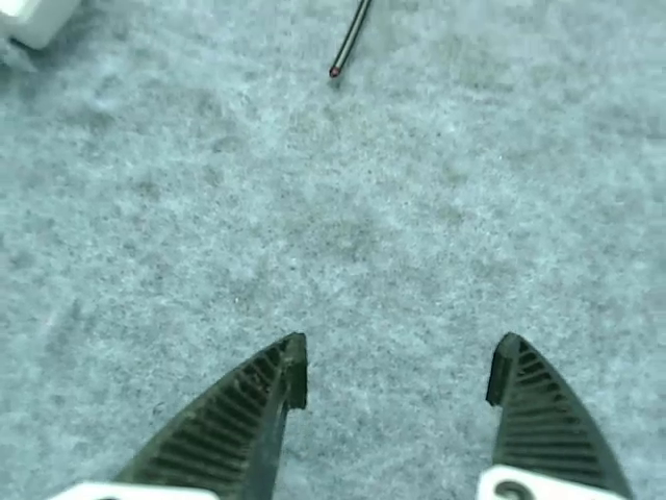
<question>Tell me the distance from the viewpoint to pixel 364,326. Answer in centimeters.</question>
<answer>13.8</answer>
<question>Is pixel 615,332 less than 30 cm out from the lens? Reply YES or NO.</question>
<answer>YES</answer>
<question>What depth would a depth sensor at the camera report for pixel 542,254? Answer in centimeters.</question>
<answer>14.4</answer>
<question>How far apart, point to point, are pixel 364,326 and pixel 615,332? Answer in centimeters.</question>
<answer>7.5</answer>
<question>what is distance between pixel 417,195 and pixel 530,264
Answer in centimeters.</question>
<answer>4.0</answer>
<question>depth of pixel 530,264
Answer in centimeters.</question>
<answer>14.3</answer>
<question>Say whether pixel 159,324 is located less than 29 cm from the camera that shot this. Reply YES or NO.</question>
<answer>YES</answer>
